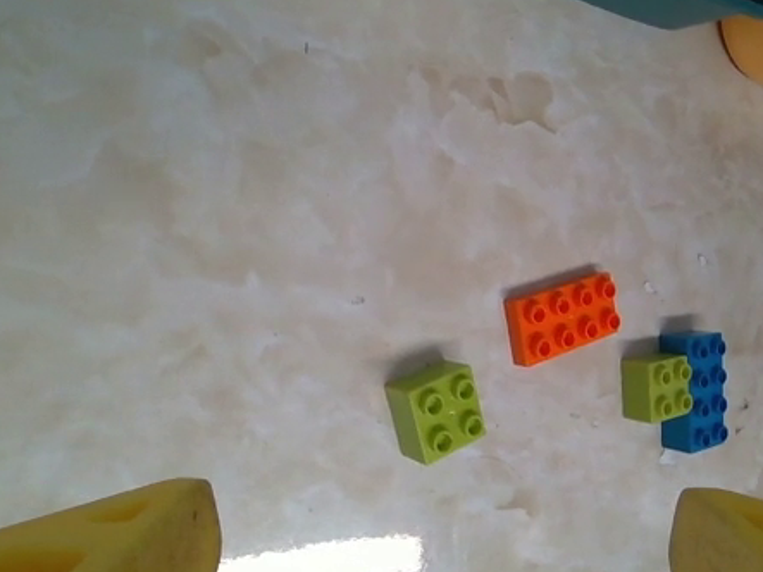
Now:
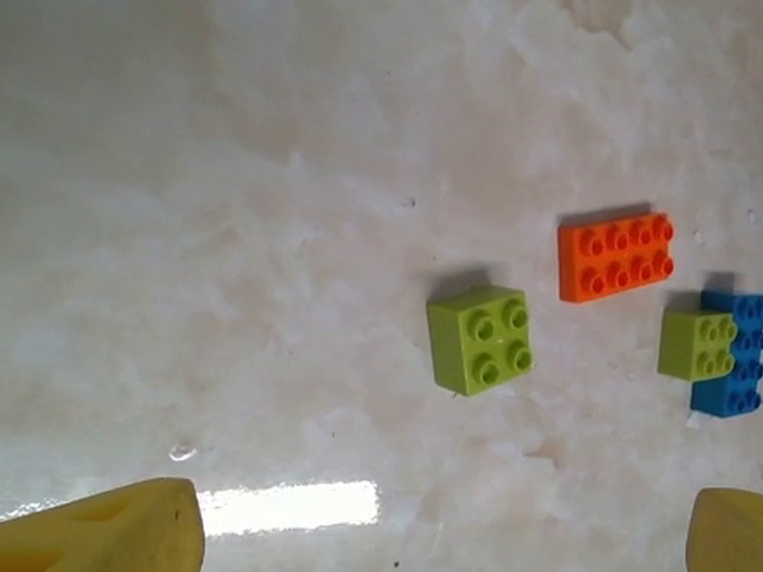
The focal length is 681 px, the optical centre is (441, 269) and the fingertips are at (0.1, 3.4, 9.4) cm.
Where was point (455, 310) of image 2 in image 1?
[406, 391]
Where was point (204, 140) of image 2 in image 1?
[170, 277]
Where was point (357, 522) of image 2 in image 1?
out of view
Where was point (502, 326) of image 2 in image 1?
[452, 399]
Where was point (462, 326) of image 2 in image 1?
[413, 404]
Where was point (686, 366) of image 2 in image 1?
[645, 410]
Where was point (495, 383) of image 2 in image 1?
[451, 450]
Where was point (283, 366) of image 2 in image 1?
[259, 455]
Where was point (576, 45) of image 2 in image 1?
[501, 138]
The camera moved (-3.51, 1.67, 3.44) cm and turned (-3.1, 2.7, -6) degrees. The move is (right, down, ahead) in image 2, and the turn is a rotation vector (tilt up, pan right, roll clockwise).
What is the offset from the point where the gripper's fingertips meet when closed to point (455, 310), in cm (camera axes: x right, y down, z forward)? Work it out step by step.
Match in image 1: (406, 391)
Lens distortion: small
With the camera's turn undone = (406, 391) rotated by (3.1, -2.7, 6) degrees = (364, 348)
Disparity in x = 364 − 455 = -91 px
Pixels from centre = 364 − 441 = -77 px
Depth = (focal length × move right − pixels from centre × move ahead) / disparity = (681 × (-3.51) − (-77) × 3.44) / (-91) = (-2390.31 − (-264.88)) / (-91) = -2125.43 / (-91) = 23.4 cm
Right of the camera = (x − centre x) × depth / focal length = (455 − 441) × 23.4 / 681 = 0.5 cm
Down from the camera = (y − centre y) × depth / focal length = (310 − 269) × 23.4 / 681 = 1.4 cm
Offset = (right, down, depth) − fingertips = (0.5, 1.4, 23.4) − (0.1, 3.4, 9.4) = (0.4, -2.0, 14.0) cm
Between the fingers? no
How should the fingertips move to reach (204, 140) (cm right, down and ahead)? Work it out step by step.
Match in image 1: (170, 277)
Lens distortion: small
With the camera's turn undone = (170, 277) rotated by (3.1, -2.7, 6) degrees = (134, 209)
Disparity in x = 134 − 204 = -70 px
Pixels from centre = 134 − 441 = -307 px
Depth = (focal length × move right − pixels from centre × move ahead) / disparity = (681 × (-3.51) − (-307) × 3.44) / (-70) = (-2390.31 − (-1056.08)) / (-70) = -1334.23 / (-70) = 19.1 cm
Right of the camera = (x − centre x) × depth / focal length = (204 − 441) × 19.1 / 681 = -6.6 cm
Down from the camera = (y − centre y) × depth / focal length = (140 − 269) × 19.1 / 681 = -3.6 cm
Offset = (right, down, depth) − fingertips = (-6.6, -3.6, 19.1) − (0.1, 3.4, 9.4) = (-6.7, -7.0, 9.7) cm
Between the fingers? no
